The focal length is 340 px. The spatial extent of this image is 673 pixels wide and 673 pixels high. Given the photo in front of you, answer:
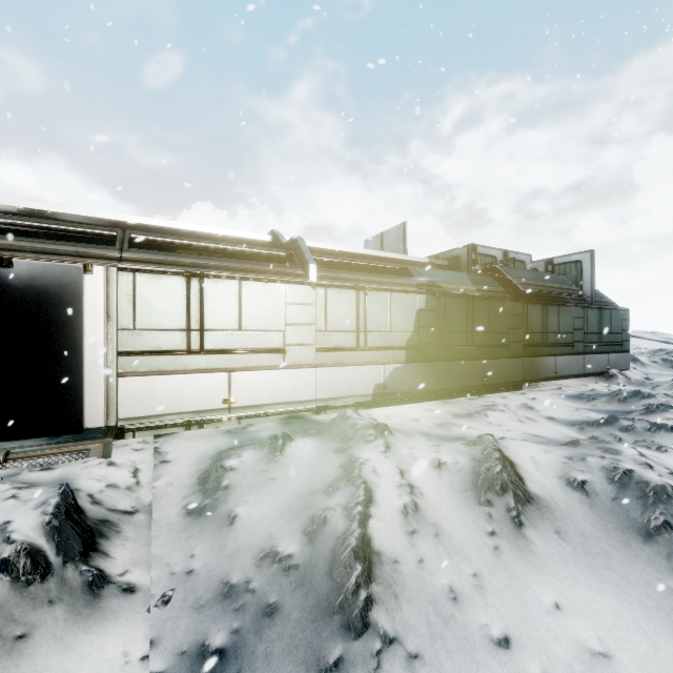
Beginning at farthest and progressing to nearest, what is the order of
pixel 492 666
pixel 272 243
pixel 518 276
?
pixel 518 276 → pixel 272 243 → pixel 492 666

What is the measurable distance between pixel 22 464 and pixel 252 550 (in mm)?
3587

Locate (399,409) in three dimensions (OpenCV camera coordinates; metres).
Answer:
(1.49, 1.74, 8.02)

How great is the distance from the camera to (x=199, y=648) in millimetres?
2547

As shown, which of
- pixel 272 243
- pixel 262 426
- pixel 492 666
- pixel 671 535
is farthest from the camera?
pixel 272 243

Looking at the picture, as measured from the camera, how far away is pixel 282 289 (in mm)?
6941

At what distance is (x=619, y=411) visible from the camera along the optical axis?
820cm

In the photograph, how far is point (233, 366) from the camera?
6.48 meters

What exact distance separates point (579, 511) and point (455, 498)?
147 centimetres

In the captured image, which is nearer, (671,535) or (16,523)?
(16,523)

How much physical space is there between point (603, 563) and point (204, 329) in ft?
20.8

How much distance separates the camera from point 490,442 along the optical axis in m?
4.89

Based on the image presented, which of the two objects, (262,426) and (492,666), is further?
(262,426)

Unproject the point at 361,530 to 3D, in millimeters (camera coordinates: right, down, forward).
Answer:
(229, 1796, 3115)

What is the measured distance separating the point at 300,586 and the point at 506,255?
45.1ft

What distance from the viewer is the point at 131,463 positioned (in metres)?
4.88

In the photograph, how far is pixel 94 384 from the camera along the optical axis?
18.3 ft

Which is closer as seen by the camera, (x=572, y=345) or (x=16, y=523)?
(x=16, y=523)

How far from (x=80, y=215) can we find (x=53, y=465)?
231 inches

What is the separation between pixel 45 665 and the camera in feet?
7.46

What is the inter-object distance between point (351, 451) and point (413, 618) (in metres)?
2.07

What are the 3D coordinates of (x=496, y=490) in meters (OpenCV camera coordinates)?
(1.90, 1.82, 3.98)

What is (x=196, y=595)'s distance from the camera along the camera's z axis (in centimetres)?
295
